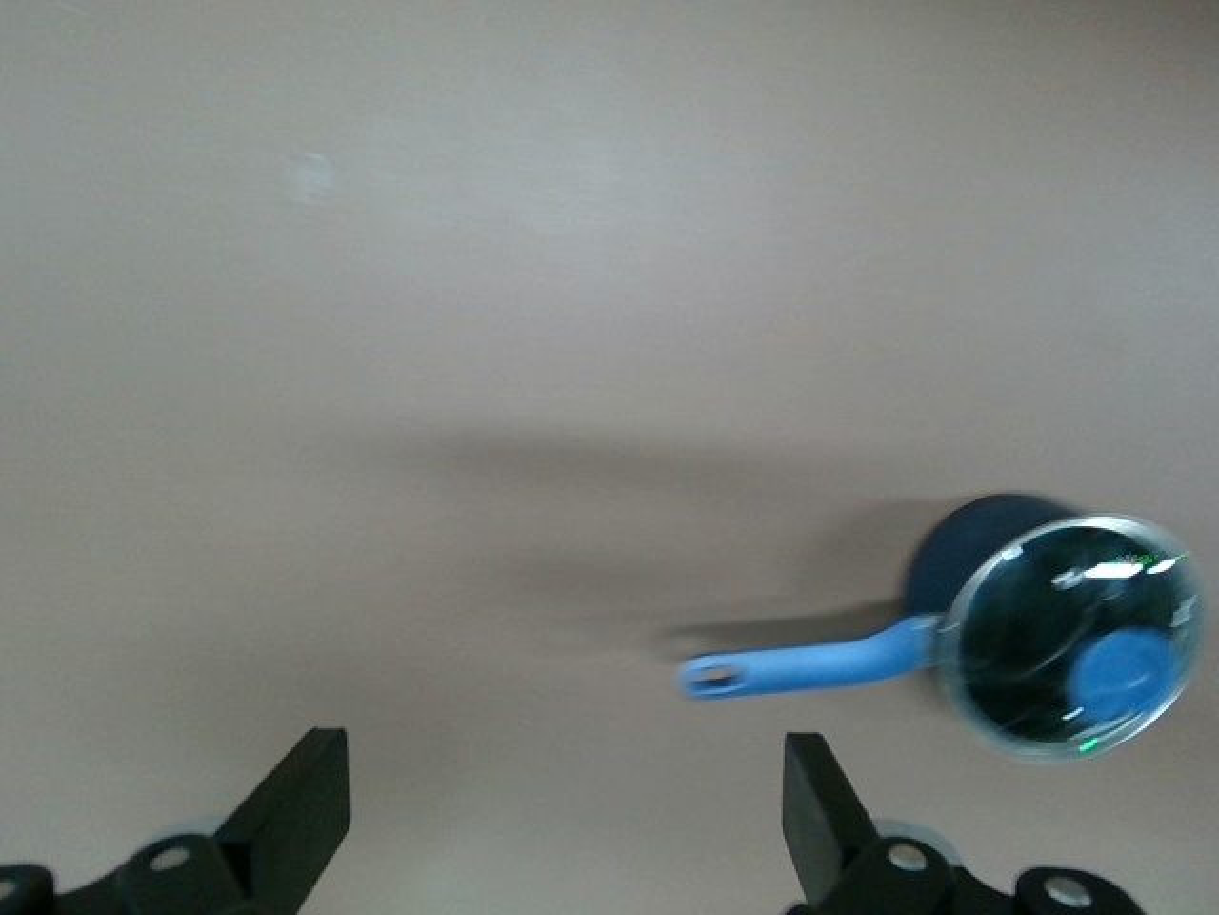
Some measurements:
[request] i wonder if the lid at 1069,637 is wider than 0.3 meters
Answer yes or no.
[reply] No.
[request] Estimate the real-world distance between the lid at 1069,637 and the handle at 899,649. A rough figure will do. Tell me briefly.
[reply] That's roughly 0.10 meters.
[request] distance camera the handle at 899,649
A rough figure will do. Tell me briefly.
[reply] 0.47 meters.
